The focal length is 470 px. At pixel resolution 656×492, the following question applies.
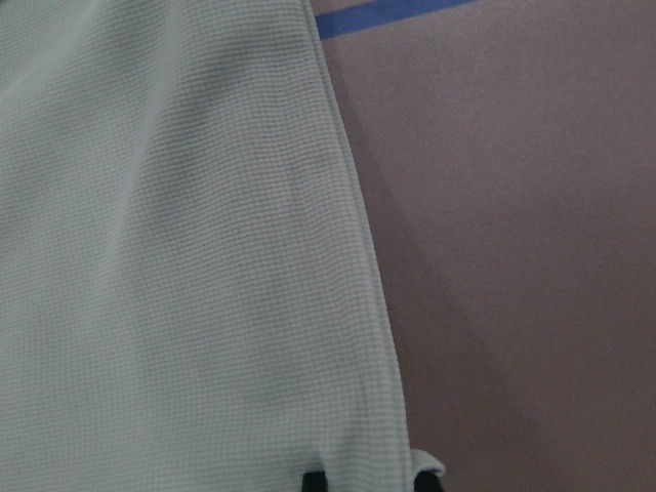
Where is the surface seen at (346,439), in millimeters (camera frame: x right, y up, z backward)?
(6, -63, -154)

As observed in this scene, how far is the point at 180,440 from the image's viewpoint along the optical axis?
172mm

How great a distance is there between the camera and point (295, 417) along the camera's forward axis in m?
0.16

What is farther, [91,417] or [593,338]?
[91,417]

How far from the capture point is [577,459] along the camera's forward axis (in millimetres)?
159

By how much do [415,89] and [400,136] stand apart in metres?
0.02

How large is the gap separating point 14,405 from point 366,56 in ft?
0.65

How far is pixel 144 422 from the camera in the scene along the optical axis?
0.18 meters

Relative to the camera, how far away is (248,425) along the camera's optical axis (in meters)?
0.17

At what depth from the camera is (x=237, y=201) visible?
0.18 meters

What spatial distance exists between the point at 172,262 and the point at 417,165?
100 millimetres

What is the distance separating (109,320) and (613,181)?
192mm

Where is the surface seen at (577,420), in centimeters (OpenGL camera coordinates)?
(8.4, -5.9, -15.9)

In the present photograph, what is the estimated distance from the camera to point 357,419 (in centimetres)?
15.4

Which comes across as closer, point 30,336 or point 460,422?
point 460,422

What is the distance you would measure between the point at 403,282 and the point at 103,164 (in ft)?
0.43

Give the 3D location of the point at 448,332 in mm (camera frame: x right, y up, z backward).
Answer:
(43, -32, -170)

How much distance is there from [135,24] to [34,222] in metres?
0.09

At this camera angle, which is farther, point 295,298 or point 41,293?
point 41,293

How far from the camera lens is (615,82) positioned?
0.537 ft

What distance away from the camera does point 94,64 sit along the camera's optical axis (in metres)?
0.19
